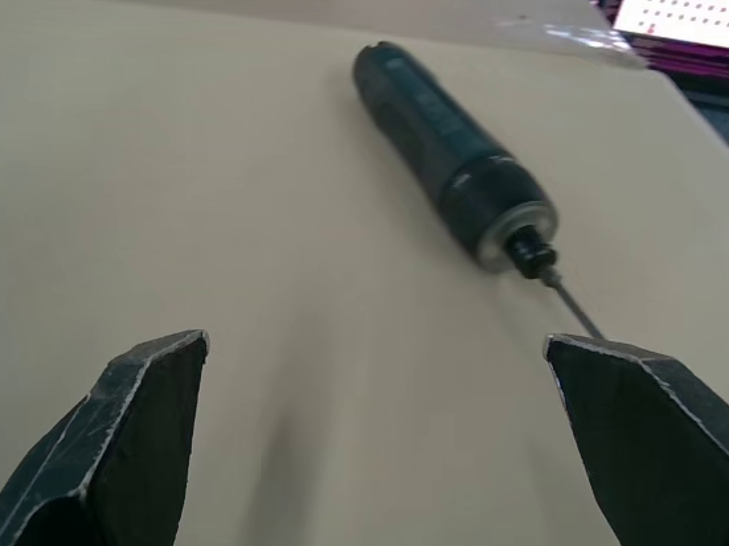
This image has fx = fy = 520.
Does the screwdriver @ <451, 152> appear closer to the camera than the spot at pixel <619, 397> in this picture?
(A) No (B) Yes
(A) No
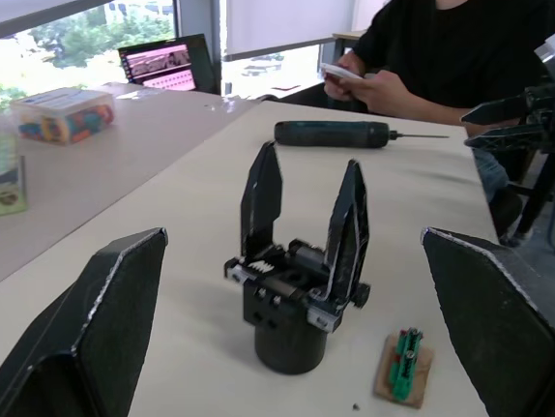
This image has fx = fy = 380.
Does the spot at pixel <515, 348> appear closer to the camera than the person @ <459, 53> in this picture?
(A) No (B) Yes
(B) Yes
